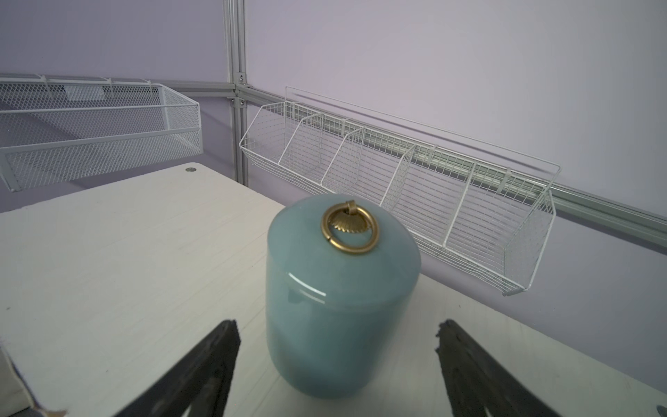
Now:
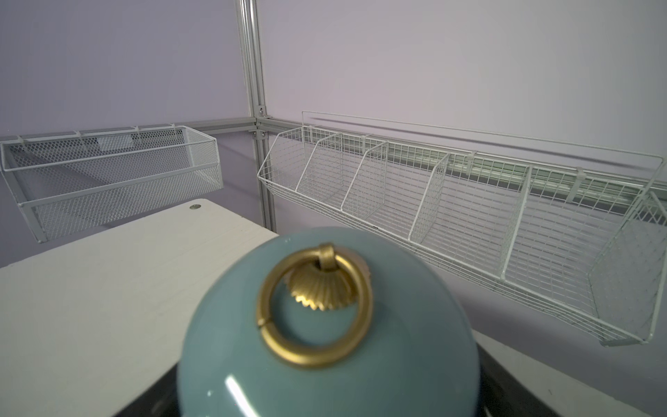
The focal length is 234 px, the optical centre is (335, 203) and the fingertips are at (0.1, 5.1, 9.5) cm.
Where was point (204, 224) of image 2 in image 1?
[203, 186]
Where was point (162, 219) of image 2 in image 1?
[160, 179]
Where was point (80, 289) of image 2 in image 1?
[101, 234]
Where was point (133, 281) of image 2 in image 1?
[150, 230]
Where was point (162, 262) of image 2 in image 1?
[172, 216]
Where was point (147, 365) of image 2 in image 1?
[184, 288]
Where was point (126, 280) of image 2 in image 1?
[143, 228]
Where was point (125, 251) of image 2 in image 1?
[132, 205]
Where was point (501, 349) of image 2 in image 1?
[434, 283]
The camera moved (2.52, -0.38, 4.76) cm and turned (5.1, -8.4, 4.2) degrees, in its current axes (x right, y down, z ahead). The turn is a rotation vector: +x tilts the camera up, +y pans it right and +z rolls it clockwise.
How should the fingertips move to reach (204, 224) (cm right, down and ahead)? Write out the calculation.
Match in image 1: (203, 186)
Lens distortion: small
Corrected for the turn = (203, 186) rotated by (-5.1, 8.4, -4.2) degrees = (245, 215)
Parallax in x = 245 − 204 = 41 px
Pixels from centre = 245 − 335 = -90 px
Depth = (focal length × move right − pixels from centre × move ahead) / parallax = (234 × 2.52 − (-90) × 4.76) / 41 = (589.68 − (-428.4)) / 41 = 1018.08 / 41 = 24.8 cm
Right of the camera = (x − centre x) × depth / focal length = (204 − 335) × 24.8 / 234 = -13.9 cm
Down from the camera = (y − centre y) × depth / focal length = (224 − 203) × 24.8 / 234 = 2.2 cm
From the fingertips = (right, down, depth) − fingertips = (-13.9, 2.2, 24.8) − (0.1, 5.1, 9.5) = (-14.0, -2.9, 15.3) cm
Is that point where the fingertips would close? no
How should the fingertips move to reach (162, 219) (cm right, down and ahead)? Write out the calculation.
Match in image 1: (160, 179)
Lens distortion: small
Corrected for the turn = (160, 179) rotated by (-5.1, 8.4, -4.2) degrees = (208, 212)
Parallax in x = 208 − 162 = 46 px
Pixels from centre = 208 − 335 = -127 px
Depth = (focal length × move right − pixels from centre × move ahead) / parallax = (234 × 2.52 − (-127) × 4.76) / 46 = (589.68 − (-604.52)) / 46 = 1194.2 / 46 = 26.0 cm
Right of the camera = (x − centre x) × depth / focal length = (162 − 335) × 26.0 / 234 = -19.2 cm
Down from the camera = (y − centre y) × depth / focal length = (219 − 203) × 26.0 / 234 = 1.8 cm
From the fingertips = (right, down, depth) − fingertips = (-19.2, 1.8, 26.0) − (0.1, 5.1, 9.5) = (-19.3, -3.3, 16.5) cm
Is that point where the fingertips would close? no
